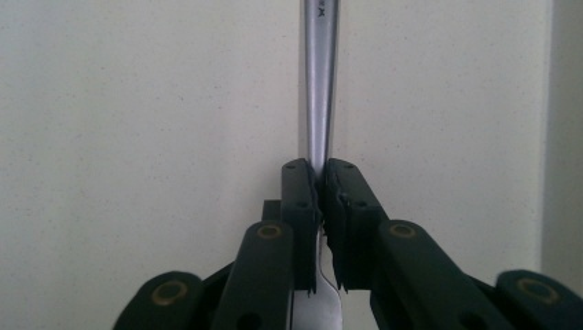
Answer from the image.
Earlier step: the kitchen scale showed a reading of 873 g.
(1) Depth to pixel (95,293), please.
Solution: About 4.4in.
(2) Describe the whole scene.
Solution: A black two-jaw gripper reaches up from the bottom of the photo and pinches a shiny metal utensil, whose handle extends to the top edge. Behind it is a plain, off-white surface with fine specks, and there is a vertical edge near the right side.
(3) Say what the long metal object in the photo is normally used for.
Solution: It looks like a piece of cutlery, which is normally used for eating or serving food.
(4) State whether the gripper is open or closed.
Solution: The gripper is closed, with its jaws pinched around the metal utensil.
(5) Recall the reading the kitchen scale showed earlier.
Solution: 873 g
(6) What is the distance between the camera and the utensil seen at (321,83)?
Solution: About 4.2in.
